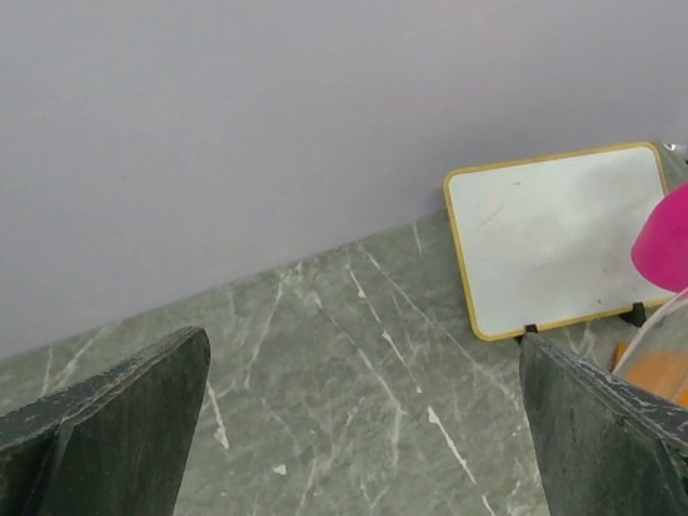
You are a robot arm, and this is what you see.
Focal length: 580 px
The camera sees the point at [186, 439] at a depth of 5.3 inches.
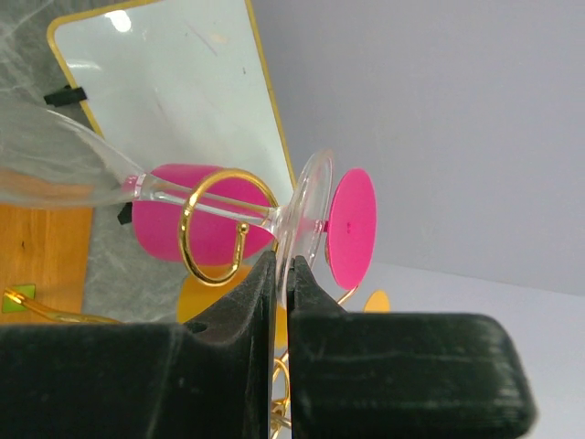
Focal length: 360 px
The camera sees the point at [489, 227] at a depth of 21.7 inches.
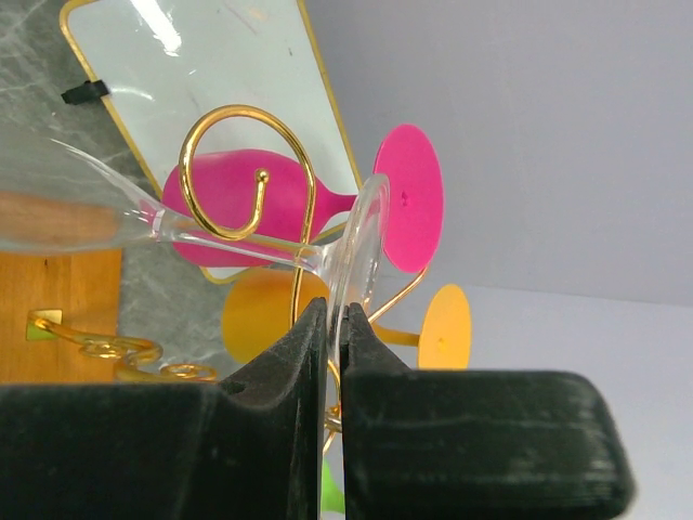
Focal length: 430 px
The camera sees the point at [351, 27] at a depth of 19.4 inches.
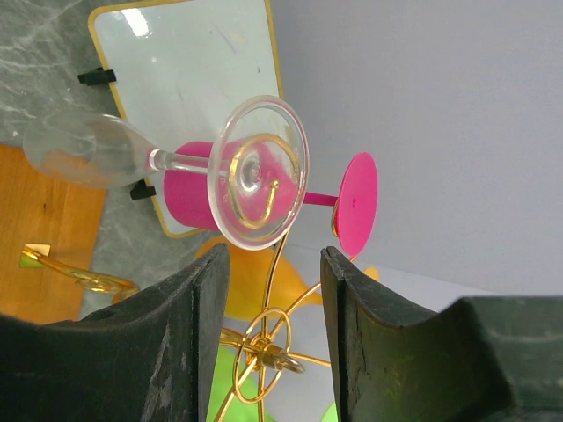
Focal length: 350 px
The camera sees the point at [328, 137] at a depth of 23.6 inches.
